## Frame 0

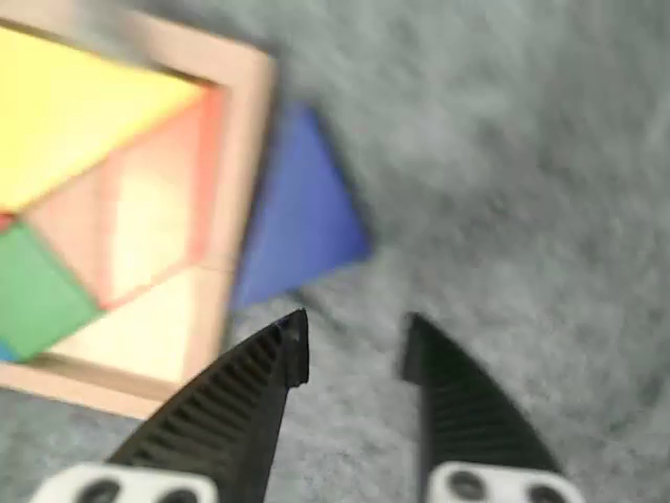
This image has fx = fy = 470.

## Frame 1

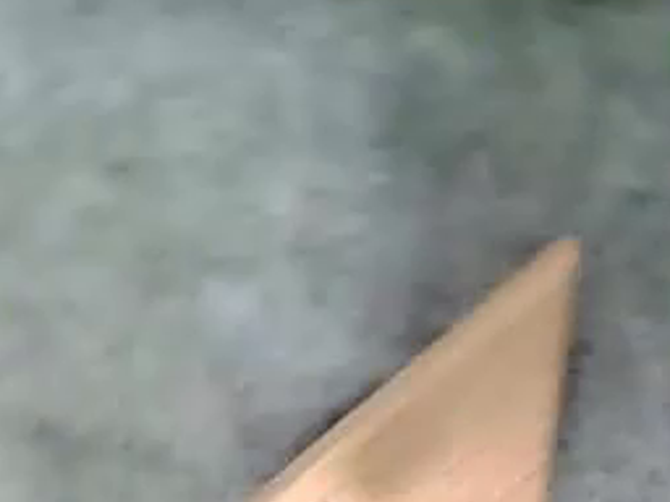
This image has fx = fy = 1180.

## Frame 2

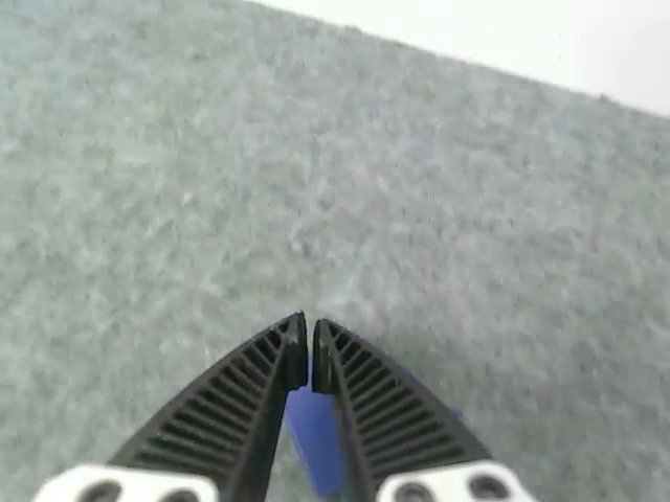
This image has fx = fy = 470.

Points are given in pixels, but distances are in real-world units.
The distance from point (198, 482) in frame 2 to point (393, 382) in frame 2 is 1.8 in.
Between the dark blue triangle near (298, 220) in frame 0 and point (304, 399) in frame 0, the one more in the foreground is the dark blue triangle near (298, 220) in frame 0.
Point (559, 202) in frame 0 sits 5.5 in from the camera.
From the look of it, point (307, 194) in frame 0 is 5.3 in from the camera.
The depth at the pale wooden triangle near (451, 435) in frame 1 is 5.0 in.
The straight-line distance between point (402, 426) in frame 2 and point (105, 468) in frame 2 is 2.0 in.
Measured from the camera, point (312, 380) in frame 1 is 5.3 in away.
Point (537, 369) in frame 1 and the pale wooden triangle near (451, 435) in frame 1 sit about 0.5 in from each other.
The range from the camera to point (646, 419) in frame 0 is 6.4 in.
